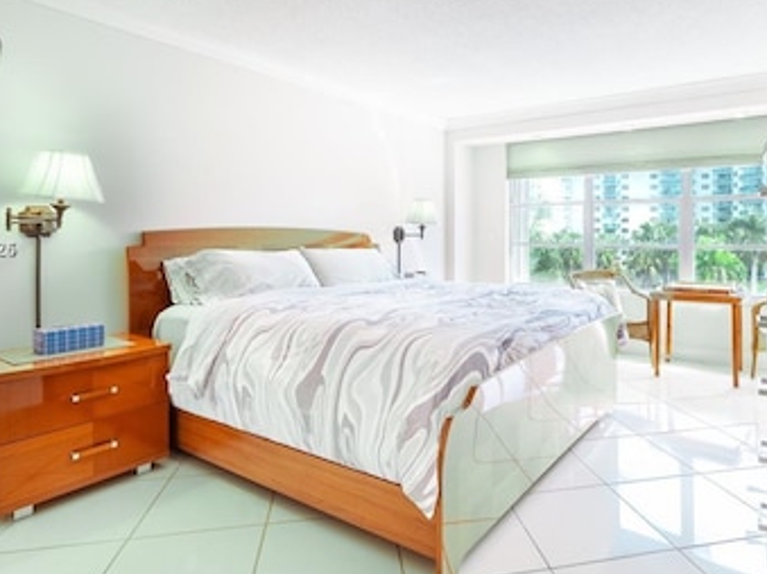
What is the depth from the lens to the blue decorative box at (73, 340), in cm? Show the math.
Edge pixels: (33, 342), (105, 337)
Real size across the view ~ 31.4 cm
Size in the image = sqrt((105 - 33)**2 + (342 - 337)**2) = 72 px
Focal length ~ 520 px
Depth = focal length * real size / size in the image = 520 * 31.4 / 72 = 226.8 cm
